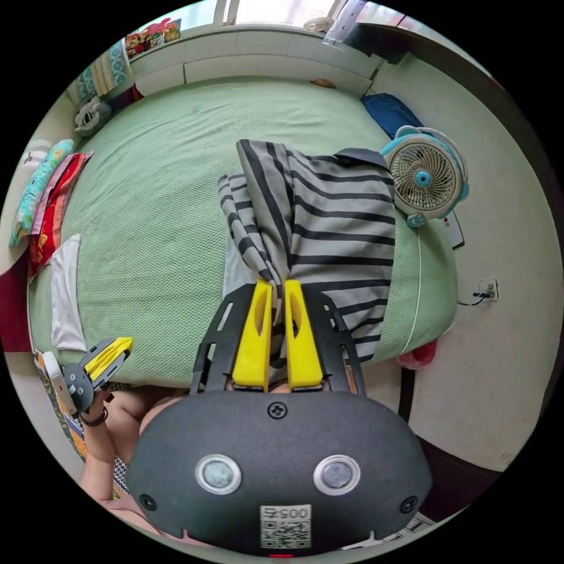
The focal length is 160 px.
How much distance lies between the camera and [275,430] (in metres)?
0.039

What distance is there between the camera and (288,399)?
4.7cm

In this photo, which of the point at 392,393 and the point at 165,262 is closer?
the point at 165,262

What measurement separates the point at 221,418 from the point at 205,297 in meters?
0.284

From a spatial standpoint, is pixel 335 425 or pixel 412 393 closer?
pixel 335 425

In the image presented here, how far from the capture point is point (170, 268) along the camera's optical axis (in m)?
0.286

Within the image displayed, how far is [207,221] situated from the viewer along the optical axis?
12.10 inches

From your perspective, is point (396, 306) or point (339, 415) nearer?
point (339, 415)

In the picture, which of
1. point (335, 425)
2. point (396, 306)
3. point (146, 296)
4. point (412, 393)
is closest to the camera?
point (335, 425)

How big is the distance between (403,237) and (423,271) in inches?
4.69

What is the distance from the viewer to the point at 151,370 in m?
0.254

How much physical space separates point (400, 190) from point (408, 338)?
1.340ft

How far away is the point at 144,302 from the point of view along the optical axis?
266mm

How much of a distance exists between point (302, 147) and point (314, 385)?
21.24 inches

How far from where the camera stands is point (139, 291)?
10.40 inches

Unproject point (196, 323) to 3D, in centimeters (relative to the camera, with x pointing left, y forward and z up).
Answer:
(16.7, 28.4, -7.0)

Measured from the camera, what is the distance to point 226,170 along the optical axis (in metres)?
0.324

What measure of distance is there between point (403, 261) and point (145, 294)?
24.21 inches

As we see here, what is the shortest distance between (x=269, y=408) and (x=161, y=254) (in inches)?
14.30

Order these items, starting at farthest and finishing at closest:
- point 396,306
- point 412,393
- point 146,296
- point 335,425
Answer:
point 412,393 > point 396,306 > point 146,296 > point 335,425

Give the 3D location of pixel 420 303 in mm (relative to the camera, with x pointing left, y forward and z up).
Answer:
(-387, 368, -48)

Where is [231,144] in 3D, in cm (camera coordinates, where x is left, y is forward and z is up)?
(14.5, 33.9, 38.9)

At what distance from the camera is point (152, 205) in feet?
0.942
